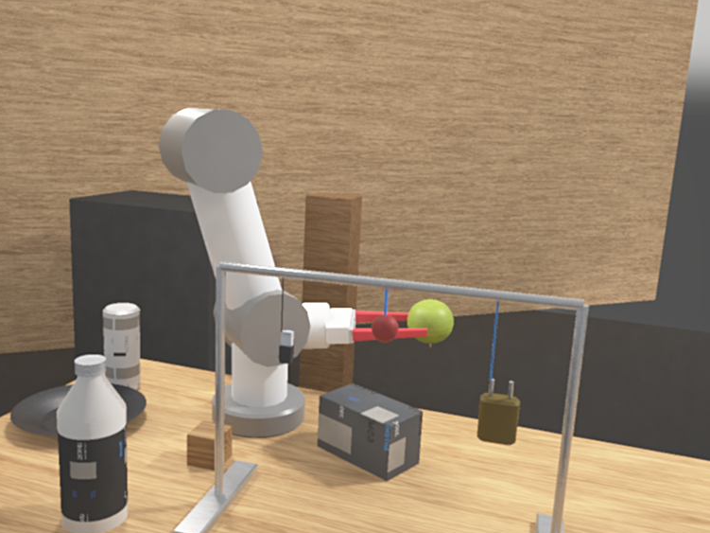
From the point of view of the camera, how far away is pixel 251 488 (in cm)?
81.6

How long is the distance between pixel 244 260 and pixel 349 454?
288 mm

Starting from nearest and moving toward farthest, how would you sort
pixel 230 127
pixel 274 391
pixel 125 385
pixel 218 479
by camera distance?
pixel 218 479, pixel 230 127, pixel 274 391, pixel 125 385

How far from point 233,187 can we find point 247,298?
0.156 meters

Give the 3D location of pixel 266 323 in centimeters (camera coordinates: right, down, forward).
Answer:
(-12.0, 7.6, 91.4)

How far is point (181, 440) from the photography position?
92.4 centimetres

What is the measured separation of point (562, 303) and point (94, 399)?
475 mm

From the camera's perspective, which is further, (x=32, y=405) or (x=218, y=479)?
(x=32, y=405)

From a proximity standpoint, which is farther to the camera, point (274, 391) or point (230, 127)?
point (274, 391)

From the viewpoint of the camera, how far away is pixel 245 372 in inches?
37.43

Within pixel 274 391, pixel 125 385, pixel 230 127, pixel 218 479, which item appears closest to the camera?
pixel 218 479

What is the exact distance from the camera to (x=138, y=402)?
0.999 m

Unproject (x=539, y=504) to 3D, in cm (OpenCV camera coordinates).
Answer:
(22.0, 28.3, 81.3)

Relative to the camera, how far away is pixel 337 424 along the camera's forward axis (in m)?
0.893

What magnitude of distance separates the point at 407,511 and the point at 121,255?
2052 millimetres

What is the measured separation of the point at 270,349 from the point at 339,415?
130mm

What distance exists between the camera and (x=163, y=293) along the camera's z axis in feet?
8.360

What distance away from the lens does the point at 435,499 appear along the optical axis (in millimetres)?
812

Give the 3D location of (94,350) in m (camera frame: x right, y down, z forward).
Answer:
(-1.036, 0.334, 2.703)

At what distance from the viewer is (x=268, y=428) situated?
93.8 centimetres

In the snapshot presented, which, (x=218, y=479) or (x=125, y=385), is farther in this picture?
(x=125, y=385)

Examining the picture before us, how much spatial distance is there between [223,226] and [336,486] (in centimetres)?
35.5

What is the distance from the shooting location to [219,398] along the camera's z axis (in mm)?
748
